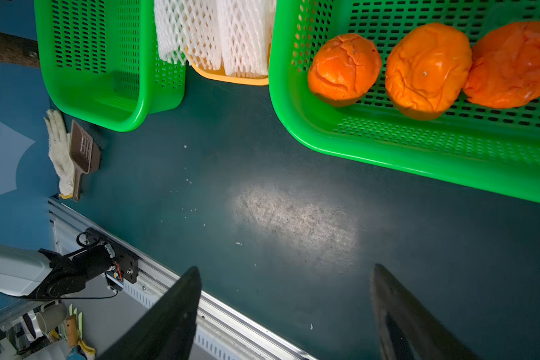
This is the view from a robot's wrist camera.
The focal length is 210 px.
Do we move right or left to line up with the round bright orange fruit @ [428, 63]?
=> Right.
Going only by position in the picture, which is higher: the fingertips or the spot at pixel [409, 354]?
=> The fingertips.
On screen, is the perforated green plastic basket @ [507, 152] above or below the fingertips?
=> Above.
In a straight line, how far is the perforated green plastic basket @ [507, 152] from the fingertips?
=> 0.212 meters.
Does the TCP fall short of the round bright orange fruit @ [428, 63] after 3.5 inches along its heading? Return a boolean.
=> True
